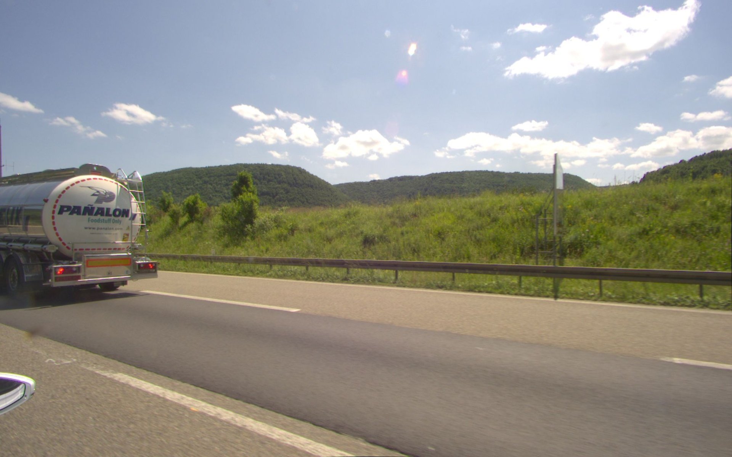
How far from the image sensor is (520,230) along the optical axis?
15.3 meters

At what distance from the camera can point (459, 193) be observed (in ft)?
63.8

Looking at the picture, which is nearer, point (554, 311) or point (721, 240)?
point (554, 311)

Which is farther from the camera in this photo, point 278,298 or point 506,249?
point 506,249

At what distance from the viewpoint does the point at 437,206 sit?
1938 centimetres

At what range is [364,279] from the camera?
13.0 metres

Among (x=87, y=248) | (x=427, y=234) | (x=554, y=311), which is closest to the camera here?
(x=554, y=311)

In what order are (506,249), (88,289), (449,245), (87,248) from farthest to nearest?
1. (449,245)
2. (506,249)
3. (88,289)
4. (87,248)

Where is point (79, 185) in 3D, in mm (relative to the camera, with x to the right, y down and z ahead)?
(-6922, -1162, 9035)

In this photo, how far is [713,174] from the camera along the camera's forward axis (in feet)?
47.0

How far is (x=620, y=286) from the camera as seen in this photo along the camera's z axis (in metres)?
9.76

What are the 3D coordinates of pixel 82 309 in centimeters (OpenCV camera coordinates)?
(-611, 153, 807)

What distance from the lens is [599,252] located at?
501 inches

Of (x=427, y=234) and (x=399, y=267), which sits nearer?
(x=399, y=267)

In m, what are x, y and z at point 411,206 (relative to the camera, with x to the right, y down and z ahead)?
(2.45, -1.49, 20.16)

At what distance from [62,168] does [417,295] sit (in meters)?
10.8

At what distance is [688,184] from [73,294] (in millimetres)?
20979

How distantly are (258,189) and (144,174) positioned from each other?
29067mm

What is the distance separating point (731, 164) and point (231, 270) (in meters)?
21.1

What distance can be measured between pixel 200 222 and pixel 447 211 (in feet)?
61.5

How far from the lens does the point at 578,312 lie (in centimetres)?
791

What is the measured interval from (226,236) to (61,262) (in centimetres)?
1428

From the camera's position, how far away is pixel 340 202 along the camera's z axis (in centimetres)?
2199
